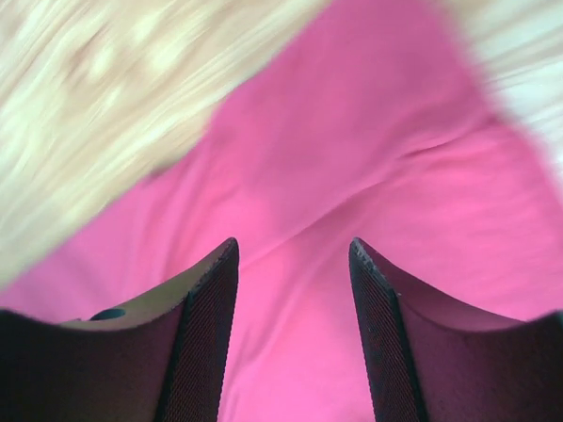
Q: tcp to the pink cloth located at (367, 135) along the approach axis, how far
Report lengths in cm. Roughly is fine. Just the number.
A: 10
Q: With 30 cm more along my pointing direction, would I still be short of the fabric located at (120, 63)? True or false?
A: false
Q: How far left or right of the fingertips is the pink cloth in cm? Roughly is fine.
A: right by 4
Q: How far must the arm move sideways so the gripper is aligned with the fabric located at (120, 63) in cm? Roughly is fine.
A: left by 13
